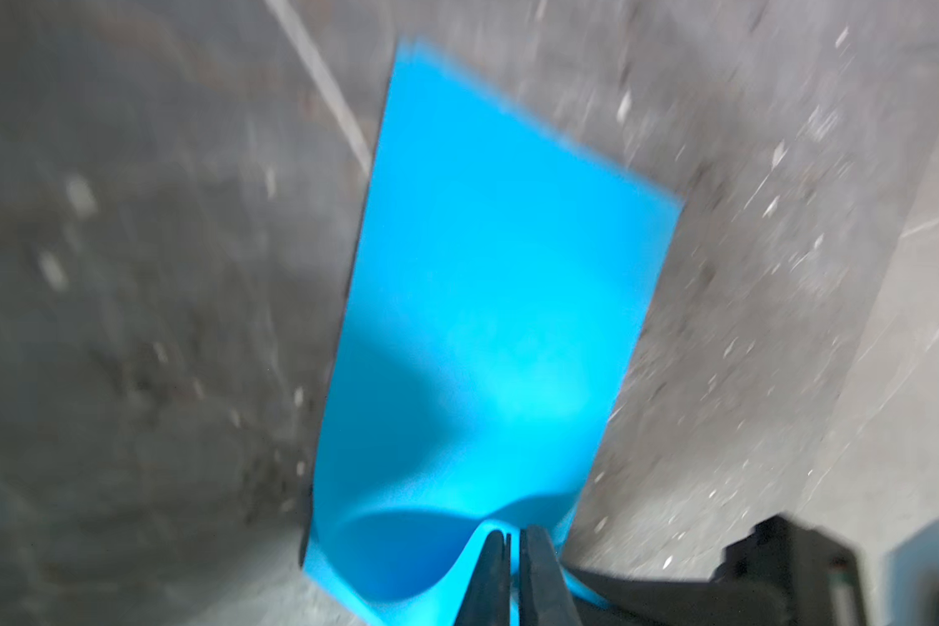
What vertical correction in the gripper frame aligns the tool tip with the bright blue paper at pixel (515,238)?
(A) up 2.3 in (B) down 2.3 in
A
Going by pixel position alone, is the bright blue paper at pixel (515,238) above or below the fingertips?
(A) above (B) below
A
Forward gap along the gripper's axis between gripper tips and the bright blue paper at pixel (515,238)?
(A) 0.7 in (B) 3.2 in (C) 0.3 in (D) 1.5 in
D
